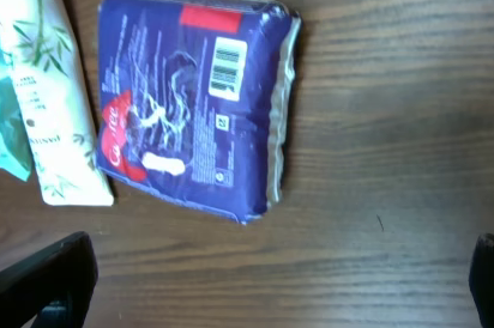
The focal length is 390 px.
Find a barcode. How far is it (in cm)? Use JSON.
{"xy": [227, 72], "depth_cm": 21.8}
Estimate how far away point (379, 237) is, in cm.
25.8
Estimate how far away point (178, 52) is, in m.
0.226
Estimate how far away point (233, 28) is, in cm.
21.5
